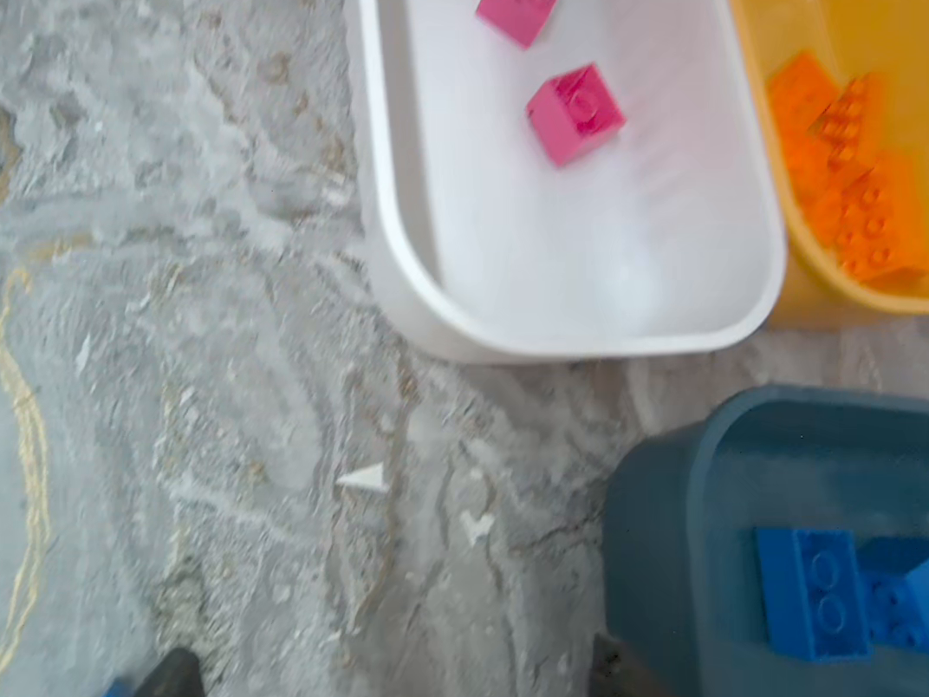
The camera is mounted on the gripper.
Input: In the camera view, which way is the blue brick located at (x=811, y=578) from the white tub located at (x=620, y=253): left or right?
Output: Right.
Input: Is the blue brick located at (x=811, y=578) thinner than 0.06 m in width? Write 1 for yes and 0 for no.
Output: 1
Input: in the frame, does the blue brick located at (x=811, y=578) sit left or right of the small white scrap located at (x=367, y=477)?
Output: Right.
Input: To get the white tub located at (x=620, y=253) to the small white scrap, which way does it have to go in the frame: down or up?
Output: Down.
Input: The blue brick located at (x=811, y=578) won't move. To reach it, does the white tub located at (x=620, y=253) go up or down in the image?
Output: Down.
